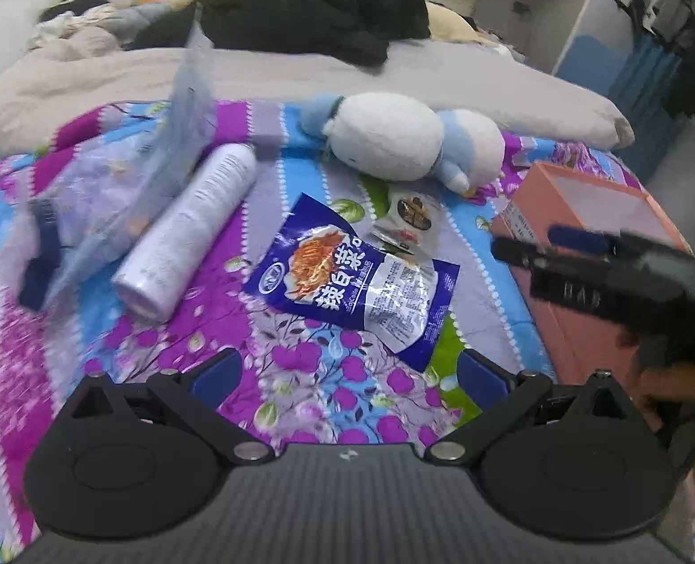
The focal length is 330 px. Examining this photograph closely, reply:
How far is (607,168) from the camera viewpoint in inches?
25.90

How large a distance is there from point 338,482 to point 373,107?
357mm

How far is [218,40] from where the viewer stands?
0.435 meters

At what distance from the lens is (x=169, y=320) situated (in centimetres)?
25.2

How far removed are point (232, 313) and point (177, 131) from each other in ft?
0.506

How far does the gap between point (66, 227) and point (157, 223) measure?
9.2 cm

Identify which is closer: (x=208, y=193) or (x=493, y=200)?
(x=208, y=193)

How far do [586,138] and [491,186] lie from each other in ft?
1.707

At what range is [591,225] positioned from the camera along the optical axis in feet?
1.373

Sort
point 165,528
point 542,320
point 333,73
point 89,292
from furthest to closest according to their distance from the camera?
point 333,73, point 542,320, point 89,292, point 165,528

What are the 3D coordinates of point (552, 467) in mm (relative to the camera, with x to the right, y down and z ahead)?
(39, 36, 48)

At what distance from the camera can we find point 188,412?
2.84 inches

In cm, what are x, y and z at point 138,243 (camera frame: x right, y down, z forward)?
(-17.0, -3.1, 23.3)

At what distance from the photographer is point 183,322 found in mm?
252

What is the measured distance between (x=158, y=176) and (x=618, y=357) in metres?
0.409

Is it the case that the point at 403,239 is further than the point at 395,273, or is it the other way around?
the point at 403,239

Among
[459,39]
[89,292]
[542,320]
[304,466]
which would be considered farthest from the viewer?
[459,39]

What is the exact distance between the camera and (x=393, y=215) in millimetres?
338

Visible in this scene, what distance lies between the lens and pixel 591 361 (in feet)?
0.806

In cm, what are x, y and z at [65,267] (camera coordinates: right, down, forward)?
(-22.3, -1.0, 19.3)

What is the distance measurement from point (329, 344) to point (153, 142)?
0.251 metres

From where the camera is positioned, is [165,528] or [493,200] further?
[493,200]

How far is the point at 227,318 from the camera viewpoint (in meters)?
0.260
